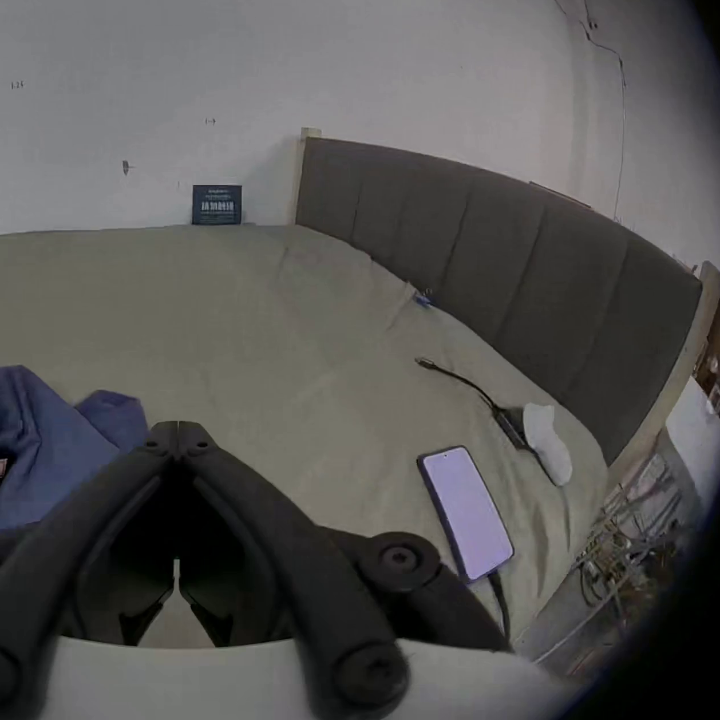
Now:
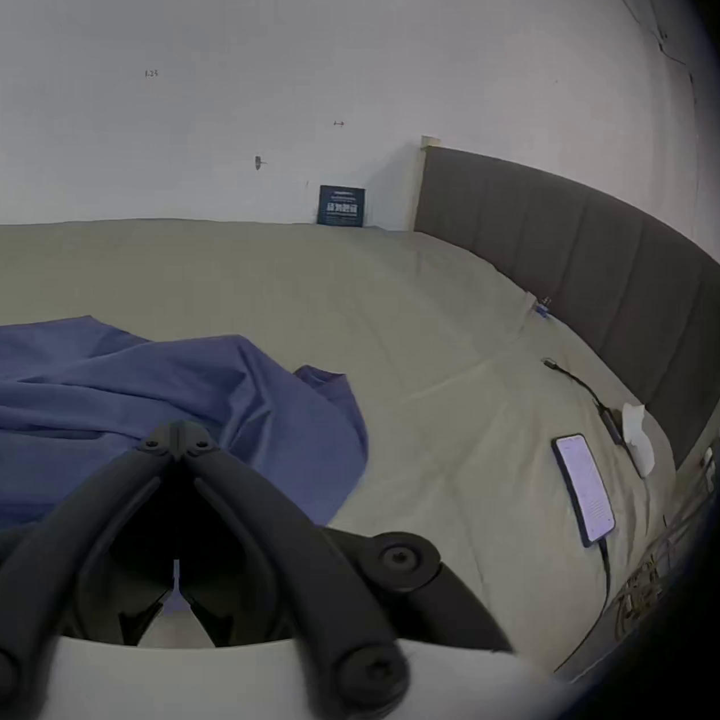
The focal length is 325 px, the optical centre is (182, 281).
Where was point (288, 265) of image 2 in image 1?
[135, 274]
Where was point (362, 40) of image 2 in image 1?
[238, 35]
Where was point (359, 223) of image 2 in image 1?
[236, 220]
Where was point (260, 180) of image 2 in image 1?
[131, 184]
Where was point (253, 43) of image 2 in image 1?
[121, 46]
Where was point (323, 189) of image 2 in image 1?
[196, 188]
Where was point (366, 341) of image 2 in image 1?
[186, 356]
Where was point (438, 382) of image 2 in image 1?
[261, 399]
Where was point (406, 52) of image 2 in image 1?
[288, 45]
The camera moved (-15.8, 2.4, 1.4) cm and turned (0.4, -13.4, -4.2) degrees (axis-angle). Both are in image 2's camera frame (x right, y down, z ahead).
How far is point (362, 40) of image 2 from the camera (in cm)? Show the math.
In image 1: (238, 35)
Lens distortion: too large to triangulate
Estimated depth ≈ 77.2 cm
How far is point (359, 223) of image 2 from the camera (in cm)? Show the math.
In image 1: (236, 220)
Lens distortion: too large to triangulate
Estimated depth ≈ 103.7 cm
